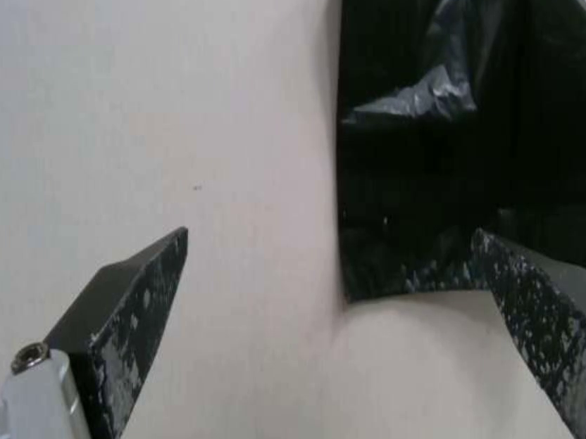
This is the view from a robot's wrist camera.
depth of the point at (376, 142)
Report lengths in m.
roughly 0.381 m
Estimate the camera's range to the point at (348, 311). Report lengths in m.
roughly 0.414 m
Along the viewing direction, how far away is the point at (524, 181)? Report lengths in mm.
roughly 375 mm
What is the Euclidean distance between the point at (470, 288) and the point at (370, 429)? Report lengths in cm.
roughly 18.3 cm
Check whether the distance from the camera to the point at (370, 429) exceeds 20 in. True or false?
false
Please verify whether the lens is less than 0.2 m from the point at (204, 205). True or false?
false
